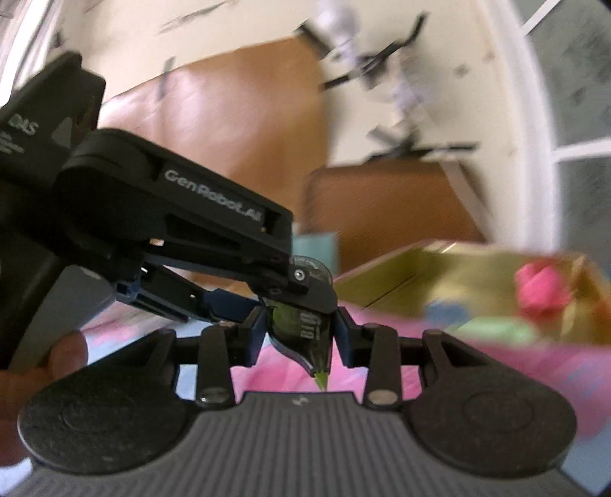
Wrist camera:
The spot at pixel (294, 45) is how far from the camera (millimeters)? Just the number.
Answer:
503
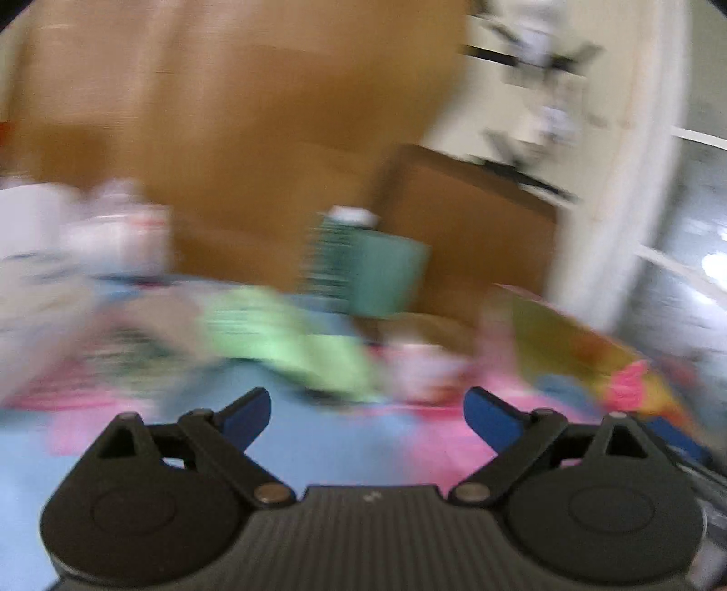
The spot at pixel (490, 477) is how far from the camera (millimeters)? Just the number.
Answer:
64
